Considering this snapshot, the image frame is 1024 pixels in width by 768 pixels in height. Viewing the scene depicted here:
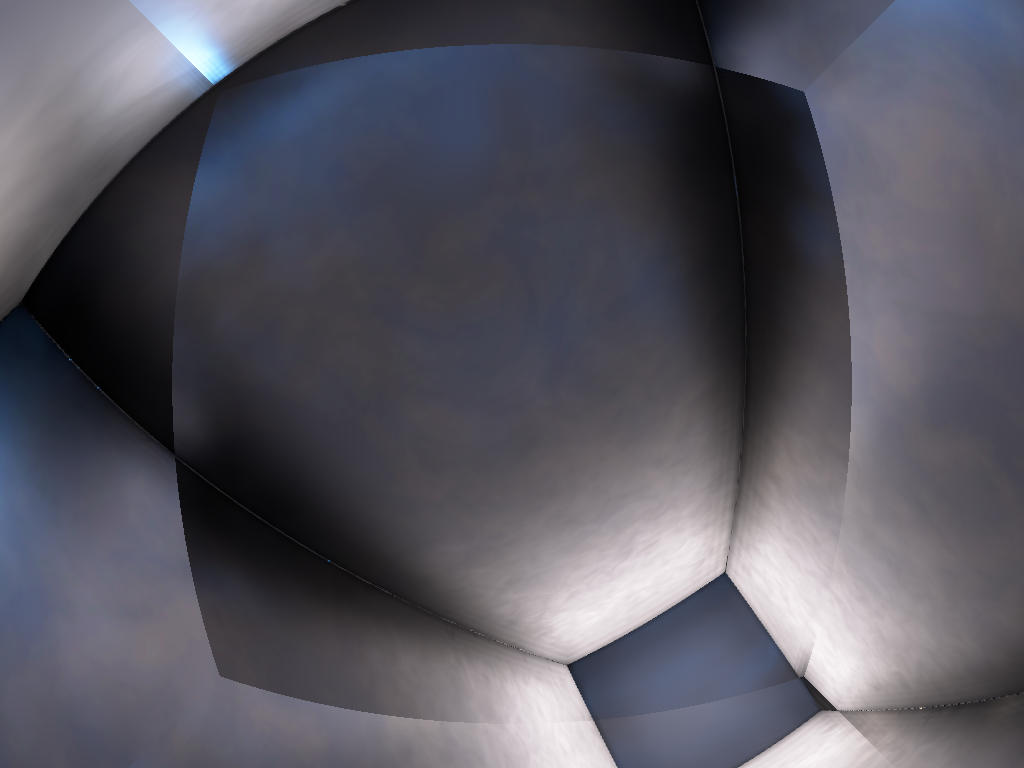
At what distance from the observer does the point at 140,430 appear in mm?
350

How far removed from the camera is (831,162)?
290 mm

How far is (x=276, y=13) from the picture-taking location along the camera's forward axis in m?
0.164

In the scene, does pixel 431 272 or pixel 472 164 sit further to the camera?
pixel 431 272

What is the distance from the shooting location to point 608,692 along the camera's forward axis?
1338 millimetres

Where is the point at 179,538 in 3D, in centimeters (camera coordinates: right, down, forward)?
(-34.4, 16.0, 33.5)

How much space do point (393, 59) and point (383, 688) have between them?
732mm

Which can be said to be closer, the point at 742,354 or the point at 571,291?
the point at 571,291

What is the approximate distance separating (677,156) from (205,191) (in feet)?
1.504

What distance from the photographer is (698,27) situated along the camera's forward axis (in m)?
0.311

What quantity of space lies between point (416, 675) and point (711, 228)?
792mm

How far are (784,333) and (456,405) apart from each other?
1.486 ft

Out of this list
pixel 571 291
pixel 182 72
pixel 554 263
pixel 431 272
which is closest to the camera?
pixel 182 72

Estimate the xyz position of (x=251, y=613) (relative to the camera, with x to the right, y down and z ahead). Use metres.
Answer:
(-0.288, 0.254, 0.371)

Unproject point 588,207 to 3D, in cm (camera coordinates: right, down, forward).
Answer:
(7.7, -17.7, 40.5)

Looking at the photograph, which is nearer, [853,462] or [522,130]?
[522,130]

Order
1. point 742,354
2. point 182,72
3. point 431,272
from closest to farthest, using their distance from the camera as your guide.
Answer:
point 182,72
point 431,272
point 742,354

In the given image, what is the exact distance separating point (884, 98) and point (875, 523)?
568 mm

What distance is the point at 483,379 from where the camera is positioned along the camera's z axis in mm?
487

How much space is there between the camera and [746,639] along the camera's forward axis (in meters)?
1.264

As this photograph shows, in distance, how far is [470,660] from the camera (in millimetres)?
800

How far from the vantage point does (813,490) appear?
616mm

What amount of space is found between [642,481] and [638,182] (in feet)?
1.747
